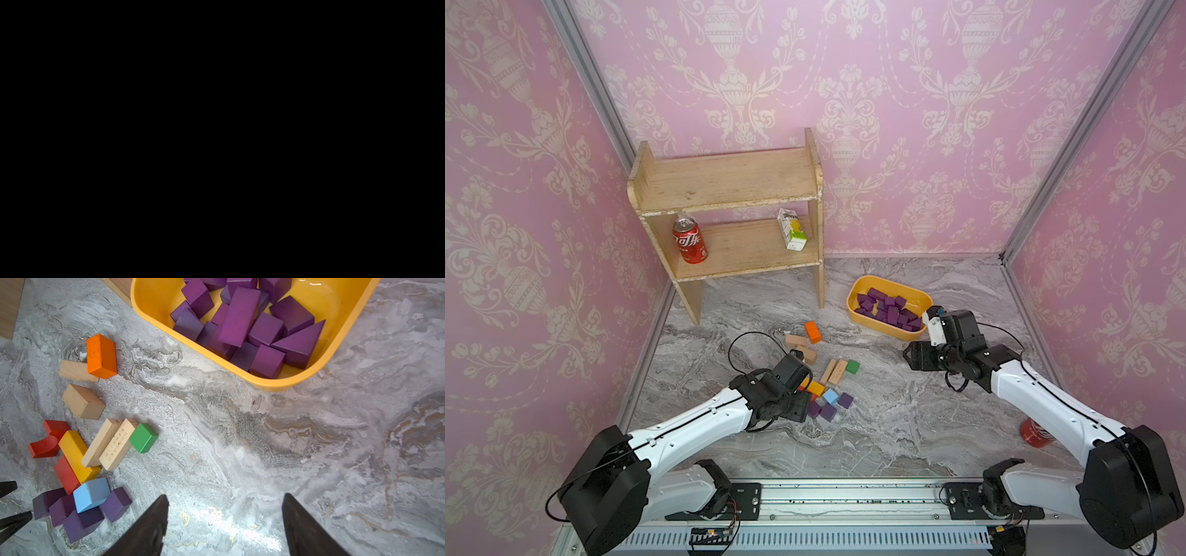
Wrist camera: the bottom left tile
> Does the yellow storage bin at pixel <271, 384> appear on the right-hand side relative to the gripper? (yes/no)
yes
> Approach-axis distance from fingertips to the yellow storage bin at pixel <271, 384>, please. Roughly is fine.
7 cm
